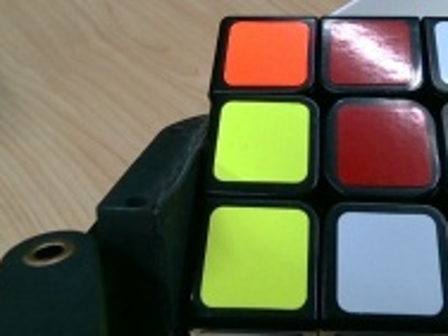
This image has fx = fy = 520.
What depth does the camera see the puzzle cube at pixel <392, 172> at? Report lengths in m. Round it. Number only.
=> 0.08
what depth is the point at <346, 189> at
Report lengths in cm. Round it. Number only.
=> 8
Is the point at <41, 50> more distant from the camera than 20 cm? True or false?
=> true
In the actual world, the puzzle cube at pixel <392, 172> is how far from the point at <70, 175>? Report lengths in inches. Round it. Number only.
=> 13
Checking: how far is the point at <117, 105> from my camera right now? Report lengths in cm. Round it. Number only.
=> 43
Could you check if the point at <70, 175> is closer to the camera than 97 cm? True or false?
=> true
